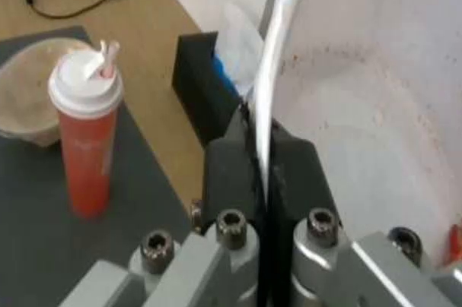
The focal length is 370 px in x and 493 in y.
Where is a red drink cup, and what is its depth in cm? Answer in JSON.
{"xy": [84, 136], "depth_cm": 47.2}
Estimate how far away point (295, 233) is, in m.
0.091
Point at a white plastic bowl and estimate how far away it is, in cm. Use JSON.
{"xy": [433, 80], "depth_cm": 20.8}
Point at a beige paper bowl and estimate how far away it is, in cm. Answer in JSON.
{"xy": [17, 99], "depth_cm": 62.6}
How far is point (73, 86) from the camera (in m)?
0.458
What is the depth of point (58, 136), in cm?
61.7
